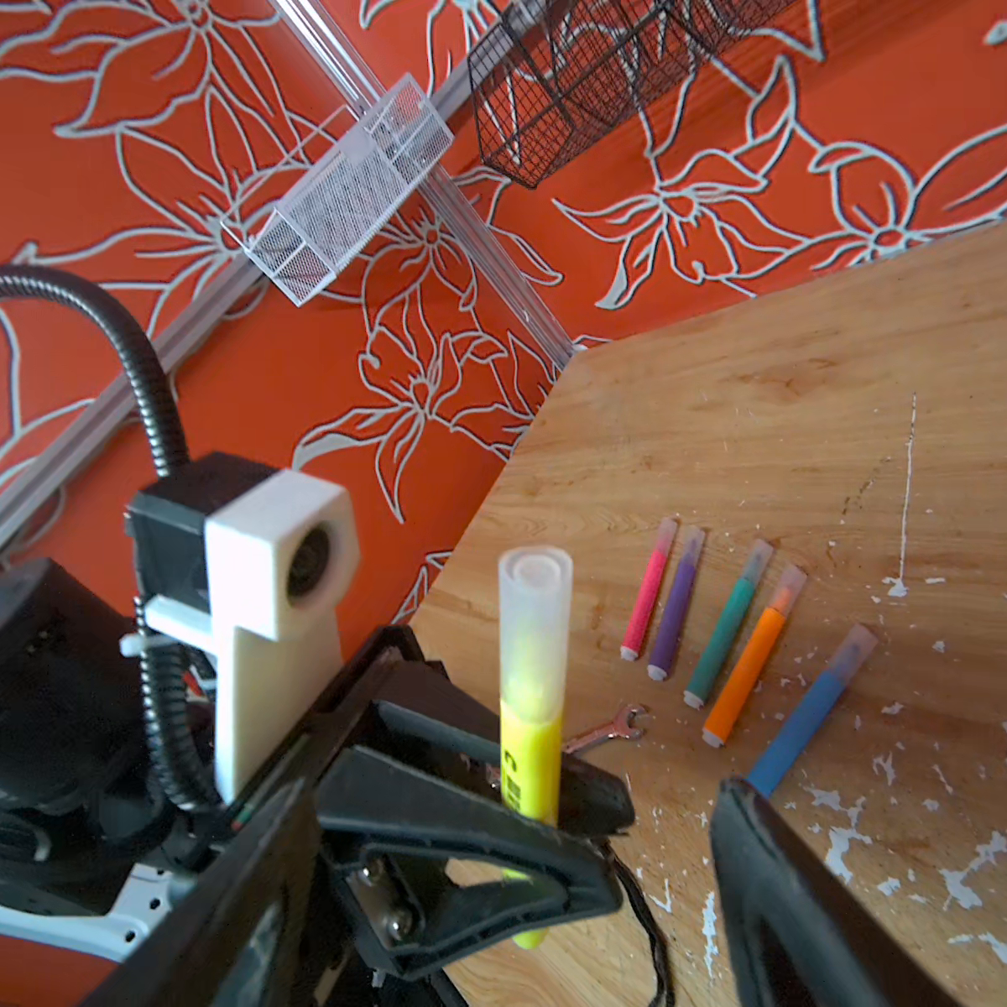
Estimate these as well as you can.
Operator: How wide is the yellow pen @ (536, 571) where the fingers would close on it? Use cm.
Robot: 1.4 cm
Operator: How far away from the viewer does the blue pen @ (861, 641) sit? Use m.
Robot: 0.352 m
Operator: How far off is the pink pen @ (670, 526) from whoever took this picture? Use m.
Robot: 0.535 m
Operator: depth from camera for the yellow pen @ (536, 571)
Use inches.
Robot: 4.5 in
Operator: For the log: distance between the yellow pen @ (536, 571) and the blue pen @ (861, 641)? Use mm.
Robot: 327 mm
